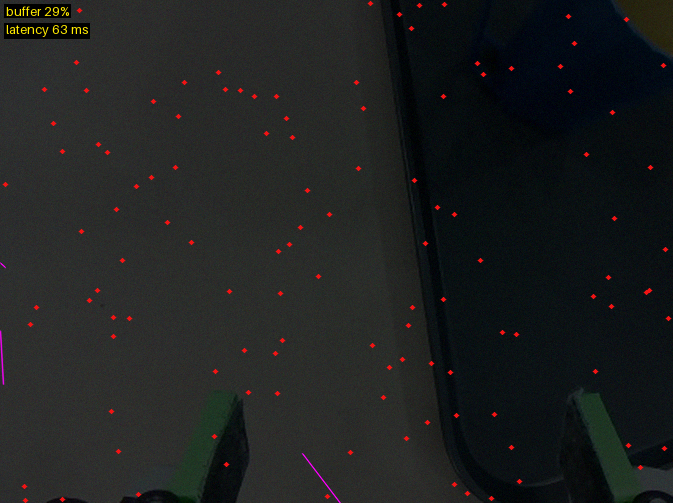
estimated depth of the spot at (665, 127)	0.316 metres
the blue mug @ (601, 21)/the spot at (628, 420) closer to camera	The blue mug @ (601, 21)
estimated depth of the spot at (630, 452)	0.288 metres
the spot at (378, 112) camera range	0.287 metres
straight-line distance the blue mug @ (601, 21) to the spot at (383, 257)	0.151 metres
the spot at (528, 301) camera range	0.286 metres
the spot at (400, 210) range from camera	0.283 metres
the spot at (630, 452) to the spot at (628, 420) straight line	0.021 metres
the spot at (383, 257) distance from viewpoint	0.279 metres
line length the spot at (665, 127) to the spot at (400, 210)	0.192 metres
